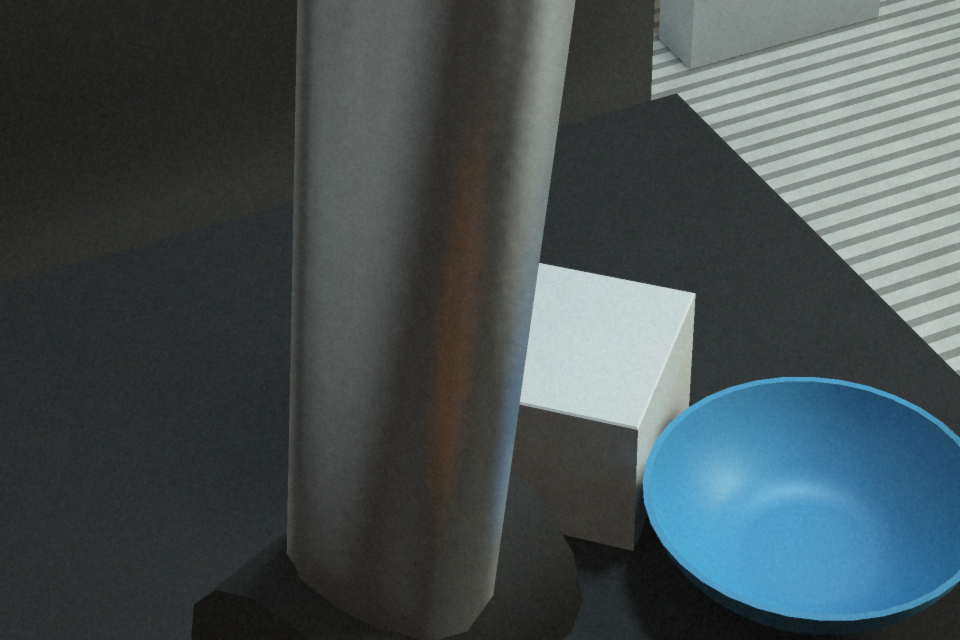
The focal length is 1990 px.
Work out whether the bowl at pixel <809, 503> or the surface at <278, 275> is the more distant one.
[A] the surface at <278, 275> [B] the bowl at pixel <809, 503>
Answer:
A
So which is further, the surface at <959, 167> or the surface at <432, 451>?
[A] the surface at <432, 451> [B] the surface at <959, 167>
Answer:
B
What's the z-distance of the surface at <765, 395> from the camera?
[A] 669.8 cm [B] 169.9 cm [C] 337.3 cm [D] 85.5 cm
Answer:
D
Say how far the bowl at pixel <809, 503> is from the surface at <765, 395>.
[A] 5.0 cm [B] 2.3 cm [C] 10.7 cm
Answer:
A
